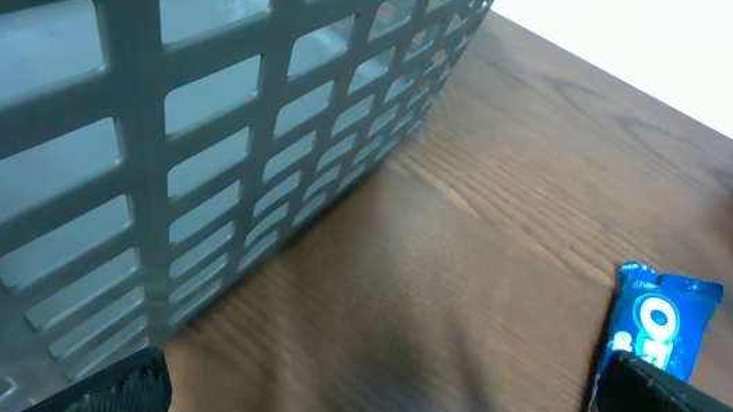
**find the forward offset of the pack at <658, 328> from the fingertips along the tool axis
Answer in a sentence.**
The approach depth from the fingertips to the pack at <658, 328> is about 14.6 cm.

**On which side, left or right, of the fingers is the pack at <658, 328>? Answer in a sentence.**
Relative to the end effector, the pack at <658, 328> falls on the right.

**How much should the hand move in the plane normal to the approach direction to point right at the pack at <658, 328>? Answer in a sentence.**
To line the gripper up with the pack at <658, 328> in its own frame, it should move 17.0 cm right and 11.2 cm down.

